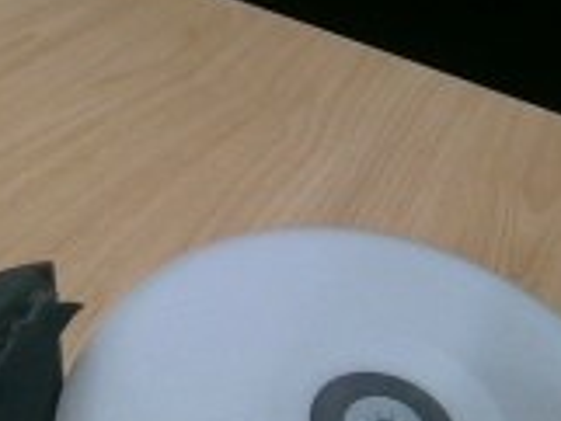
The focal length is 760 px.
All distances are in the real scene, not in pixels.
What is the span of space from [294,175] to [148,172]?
68mm

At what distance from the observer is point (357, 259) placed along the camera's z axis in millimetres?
117

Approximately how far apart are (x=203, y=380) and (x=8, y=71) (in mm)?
336

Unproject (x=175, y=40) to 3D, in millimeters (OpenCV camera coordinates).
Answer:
(-61, -99, 449)

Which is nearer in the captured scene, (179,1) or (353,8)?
(179,1)

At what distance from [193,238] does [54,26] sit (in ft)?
0.640

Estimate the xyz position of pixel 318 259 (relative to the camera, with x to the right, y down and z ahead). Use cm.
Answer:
(0.6, 0.7, 11.4)

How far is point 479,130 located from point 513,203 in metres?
0.068

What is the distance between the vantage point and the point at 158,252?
295 mm

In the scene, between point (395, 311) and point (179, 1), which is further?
point (179, 1)

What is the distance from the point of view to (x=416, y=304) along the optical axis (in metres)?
0.107

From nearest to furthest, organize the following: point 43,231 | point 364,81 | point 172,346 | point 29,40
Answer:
point 172,346 < point 43,231 < point 29,40 < point 364,81

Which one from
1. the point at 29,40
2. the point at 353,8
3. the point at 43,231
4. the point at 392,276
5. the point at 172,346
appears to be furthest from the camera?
the point at 353,8

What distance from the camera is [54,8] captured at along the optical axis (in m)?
0.452

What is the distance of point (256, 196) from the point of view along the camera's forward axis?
13.29 inches

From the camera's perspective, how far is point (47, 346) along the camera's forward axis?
86mm

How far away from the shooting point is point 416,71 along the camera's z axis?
0.478 m

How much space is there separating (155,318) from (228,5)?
43.7cm

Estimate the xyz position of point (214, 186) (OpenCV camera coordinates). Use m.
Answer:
(-0.030, -0.010, 0.338)

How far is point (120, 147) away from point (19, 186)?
0.177 feet

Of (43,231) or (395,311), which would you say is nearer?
(395,311)

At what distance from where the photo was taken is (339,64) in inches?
18.23

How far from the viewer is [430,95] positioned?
17.90 inches
